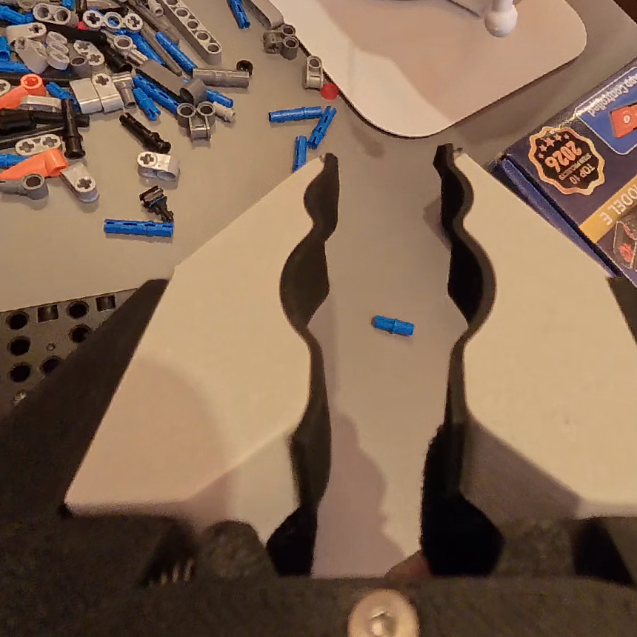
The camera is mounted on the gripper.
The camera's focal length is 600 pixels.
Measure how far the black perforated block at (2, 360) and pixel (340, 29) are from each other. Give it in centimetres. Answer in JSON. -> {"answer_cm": 20.6}
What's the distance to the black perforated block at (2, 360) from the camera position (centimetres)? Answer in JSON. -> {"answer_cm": 19.1}
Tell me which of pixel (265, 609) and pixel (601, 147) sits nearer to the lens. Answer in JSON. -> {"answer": "pixel (265, 609)"}
